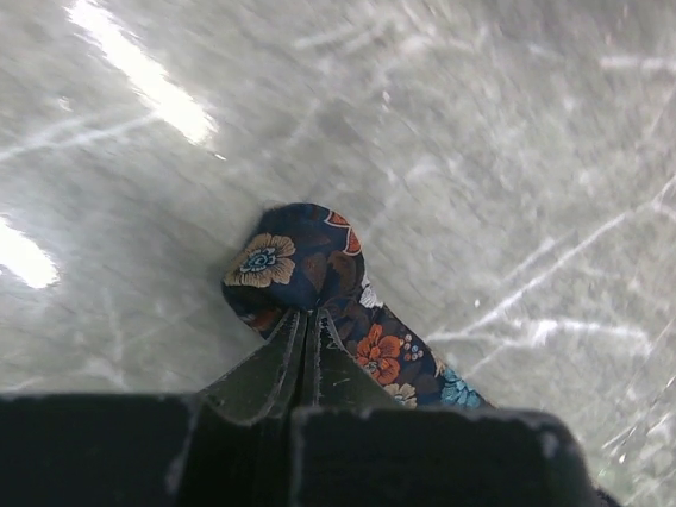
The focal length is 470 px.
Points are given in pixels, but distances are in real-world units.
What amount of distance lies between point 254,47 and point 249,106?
0.064 ft

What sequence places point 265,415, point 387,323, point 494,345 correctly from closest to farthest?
point 265,415 → point 387,323 → point 494,345

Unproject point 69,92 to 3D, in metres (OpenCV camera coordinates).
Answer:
(-0.081, -0.049, 0.139)

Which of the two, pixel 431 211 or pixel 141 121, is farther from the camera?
pixel 431 211

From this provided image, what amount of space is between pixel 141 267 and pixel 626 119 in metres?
0.235

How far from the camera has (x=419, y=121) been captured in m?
0.188

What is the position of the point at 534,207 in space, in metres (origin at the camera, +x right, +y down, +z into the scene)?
(0.092, -0.021, 0.220)

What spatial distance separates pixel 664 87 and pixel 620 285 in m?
0.103

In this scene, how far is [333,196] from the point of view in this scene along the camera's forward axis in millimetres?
179

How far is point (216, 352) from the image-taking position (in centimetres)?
17.2

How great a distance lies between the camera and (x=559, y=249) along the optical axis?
0.231m

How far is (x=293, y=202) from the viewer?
0.173m

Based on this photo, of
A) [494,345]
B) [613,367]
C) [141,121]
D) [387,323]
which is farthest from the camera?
[613,367]

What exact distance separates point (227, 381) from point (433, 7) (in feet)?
0.535

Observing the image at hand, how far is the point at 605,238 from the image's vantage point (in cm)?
24.2

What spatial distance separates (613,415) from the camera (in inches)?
10.75

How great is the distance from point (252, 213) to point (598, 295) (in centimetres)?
19.1

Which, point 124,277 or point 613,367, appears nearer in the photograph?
point 124,277

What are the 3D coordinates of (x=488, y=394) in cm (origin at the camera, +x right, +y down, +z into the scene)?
(7.4, 7.0, 23.0)

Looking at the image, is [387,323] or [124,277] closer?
[124,277]

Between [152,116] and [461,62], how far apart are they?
122mm

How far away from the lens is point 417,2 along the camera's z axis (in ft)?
0.586

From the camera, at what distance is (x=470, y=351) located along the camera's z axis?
220 millimetres
